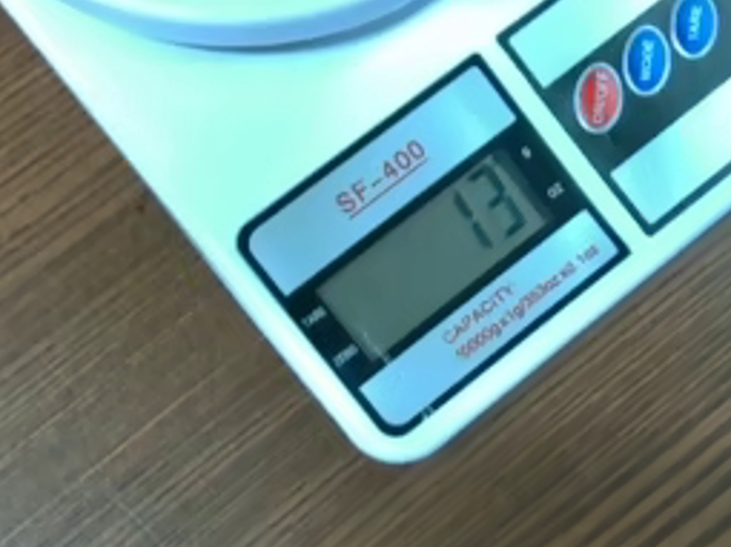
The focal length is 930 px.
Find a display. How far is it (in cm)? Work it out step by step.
Pixel: (477, 219)
Opposite edges: (346, 326), (523, 184)
Apparent span = sqrt((523 - 346)^2 + (326 - 184)^2) = 227 px
Real span: about 5.0 cm
Distance from the camera = focal length * real span / apparent span = 930 * 5.0 / 227 = 20.5 cm
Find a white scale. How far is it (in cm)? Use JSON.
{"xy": [434, 170], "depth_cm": 20.1}
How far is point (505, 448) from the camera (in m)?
0.22
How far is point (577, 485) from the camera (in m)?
0.22
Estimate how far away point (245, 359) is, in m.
0.22
